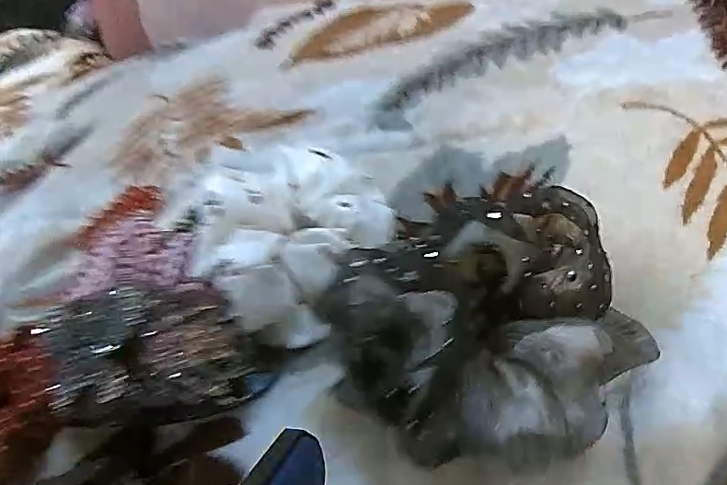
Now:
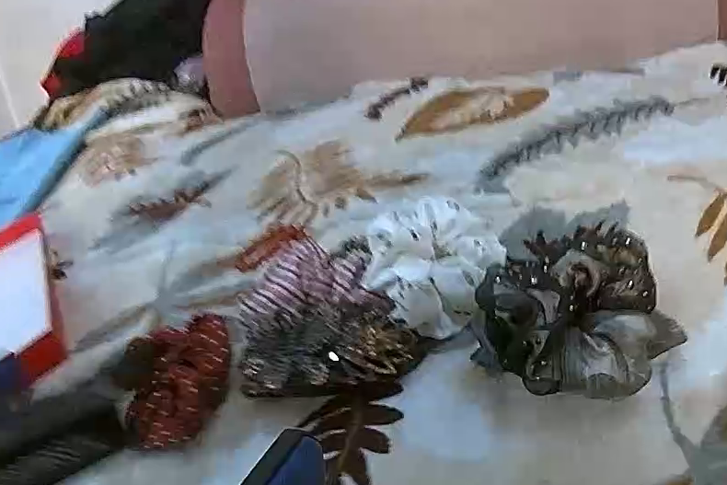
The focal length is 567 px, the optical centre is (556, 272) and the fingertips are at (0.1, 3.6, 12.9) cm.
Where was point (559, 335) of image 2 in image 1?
[454, 372]
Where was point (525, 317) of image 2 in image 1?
[400, 340]
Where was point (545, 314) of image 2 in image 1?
[428, 336]
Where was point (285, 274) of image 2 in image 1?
[101, 260]
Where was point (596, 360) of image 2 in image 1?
[515, 408]
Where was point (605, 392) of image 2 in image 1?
[532, 460]
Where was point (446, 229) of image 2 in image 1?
[309, 187]
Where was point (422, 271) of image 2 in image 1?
[267, 250]
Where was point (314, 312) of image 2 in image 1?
[115, 309]
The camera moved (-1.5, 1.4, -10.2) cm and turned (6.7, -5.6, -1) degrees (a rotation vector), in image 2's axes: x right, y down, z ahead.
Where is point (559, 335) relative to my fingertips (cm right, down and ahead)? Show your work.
Same point in image 1: (454, 372)
Lens distortion: small
Without the rotation = (454, 372) rotated by (-6.7, 5.6, 1) degrees = (506, 439)
Parallax in y = 439 - 335 = 104 px
Pixels from centre = 439 - 272 = 167 px
Depth = (focal length * move down - pixels from centre * move ahead) / parallax = (567 * 1.4 - 167 * (-10.2)) / 104 = (793.8 - (-1703.4)) / 104 = 2497.2 / 104 = 24.0 cm
Right of the camera = (x - centre x) * depth / focal length = (559 - 556) * 24.0 / 567 = 0.1 cm
Down from the camera = (y - centre y) * depth / focal length = (335 - 272) * 24.0 / 567 = 2.7 cm
Offset = (right, down, depth) - fingertips = (0.1, 2.7, 24.0) - (0.1, 3.6, 12.9) = (0.0, -0.9, 11.1) cm
If I closed now, would that point be between the fingertips? no
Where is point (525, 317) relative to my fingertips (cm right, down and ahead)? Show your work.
Same point in image 1: (400, 340)
Lens distortion: small
Without the rotation = (400, 340) rotated by (-6.7, 5.6, 1) degrees = (454, 404)
Parallax in y = 404 - 317 = 87 px
Pixels from centre = 404 - 272 = 132 px
Depth = (focal length * move down - pixels from centre * move ahead) / parallax = (567 * 1.4 - 132 * (-10.2)) / 87 = (793.8 - (-1346.4)) / 87 = 2140.2 / 87 = 24.6 cm
Right of the camera = (x - centre x) * depth / focal length = (525 - 556) * 24.6 / 567 = -1.3 cm
Down from the camera = (y - centre y) * depth / focal length = (317 - 272) * 24.6 / 567 = 2.0 cm
Offset = (right, down, depth) - fingertips = (-1.3, 2.0, 24.6) - (0.1, 3.6, 12.9) = (-1.4, -1.6, 11.7) cm
If I closed now, would that point be between the fingertips? no
